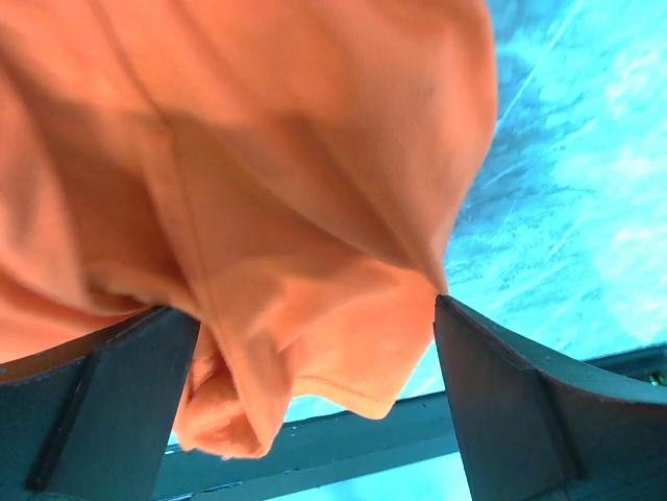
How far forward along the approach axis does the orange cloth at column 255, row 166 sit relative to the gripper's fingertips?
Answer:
15 mm or so.
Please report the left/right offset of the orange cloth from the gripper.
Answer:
Best guess: 17 mm to the left.
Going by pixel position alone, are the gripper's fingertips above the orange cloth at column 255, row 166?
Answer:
No.
